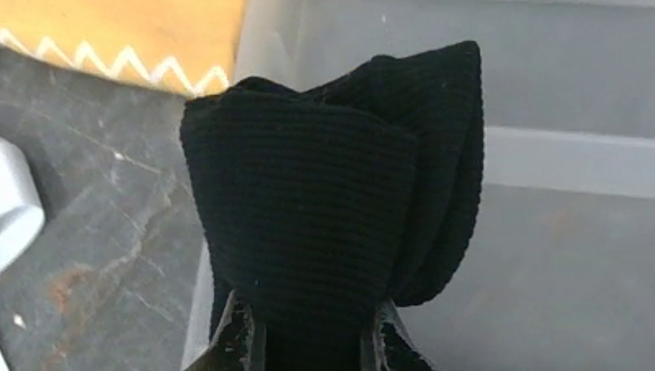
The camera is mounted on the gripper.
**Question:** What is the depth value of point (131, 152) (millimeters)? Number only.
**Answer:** 275

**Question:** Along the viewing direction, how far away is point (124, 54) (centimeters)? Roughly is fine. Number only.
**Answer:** 26

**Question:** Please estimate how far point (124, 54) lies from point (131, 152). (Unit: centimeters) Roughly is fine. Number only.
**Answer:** 4

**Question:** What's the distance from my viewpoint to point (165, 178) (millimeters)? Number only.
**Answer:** 269

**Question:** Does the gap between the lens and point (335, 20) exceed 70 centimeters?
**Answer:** No.

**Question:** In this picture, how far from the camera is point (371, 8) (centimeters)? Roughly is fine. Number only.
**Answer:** 28

